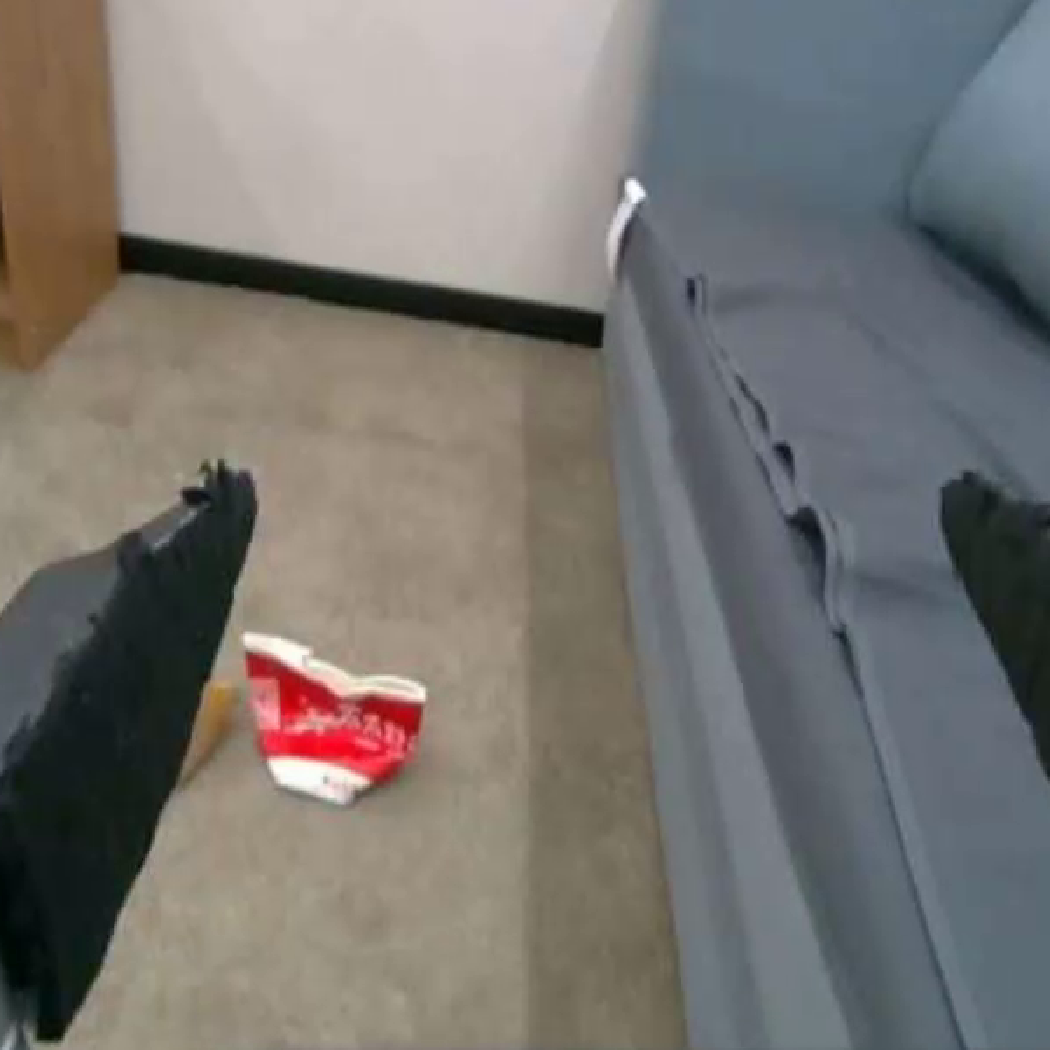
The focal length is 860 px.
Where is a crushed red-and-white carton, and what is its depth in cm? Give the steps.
Location: (331, 722)
Edge pixels: (248, 702), (411, 755)
Apparent size = √((411 − 248)² + (755 − 702)²) = 171 px
Physical size ≈ 15.1 cm
Depth = focal length × physical size / apparent size = 860 × 15.1 / 171 = 75.9 cm
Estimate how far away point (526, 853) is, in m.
0.747
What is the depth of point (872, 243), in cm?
103.4
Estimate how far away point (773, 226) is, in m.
1.011
